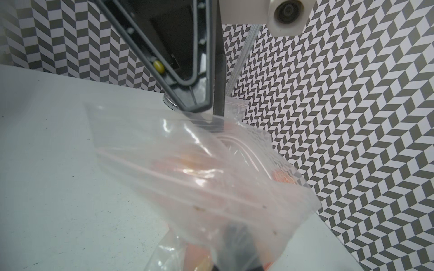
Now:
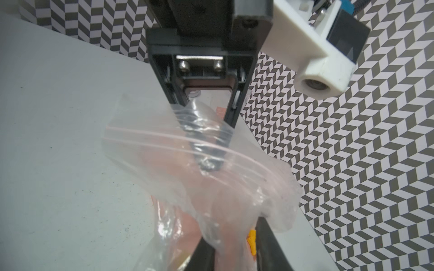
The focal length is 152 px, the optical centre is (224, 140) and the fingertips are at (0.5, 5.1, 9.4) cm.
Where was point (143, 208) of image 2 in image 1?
[157, 222]
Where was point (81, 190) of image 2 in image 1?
[100, 211]
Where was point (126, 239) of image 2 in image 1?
[143, 253]
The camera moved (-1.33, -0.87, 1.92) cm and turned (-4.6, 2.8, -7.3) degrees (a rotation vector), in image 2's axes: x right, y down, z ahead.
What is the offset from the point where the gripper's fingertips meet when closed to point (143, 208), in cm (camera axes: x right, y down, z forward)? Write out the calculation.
In image 1: (157, 222)
Lens distortion: small
Without the rotation = (157, 222) rotated by (4.6, -2.8, 7.3) degrees = (142, 199)
Parallax in y = 199 - 208 = -9 px, too small to triangulate
Depth by eye ≈ 26.1 cm
Right of the camera ≈ -14.0 cm
Down from the camera ≈ 11.0 cm
From the fingertips = (right, down, depth) - fingertips = (-14.0, 11.0, 26.1) - (0.5, 5.1, 9.4) = (-14.5, 5.9, 16.7) cm
Is that point where the fingertips would close? no
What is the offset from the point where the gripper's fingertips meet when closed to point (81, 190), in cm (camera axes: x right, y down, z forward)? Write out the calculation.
In image 1: (100, 211)
Lens distortion: small
Without the rotation = (100, 211) rotated by (4.6, -2.8, 7.3) degrees = (84, 183)
Parallax in y = 183 - 190 = -7 px, too small to triangulate
Depth by eye ≈ 22.9 cm
Right of the camera ≈ -21.7 cm
Down from the camera ≈ 7.0 cm
From the fingertips = (right, down, depth) - fingertips = (-21.7, 7.0, 22.9) - (0.5, 5.1, 9.4) = (-22.2, 1.9, 13.5) cm
Is that point where the fingertips would close? no
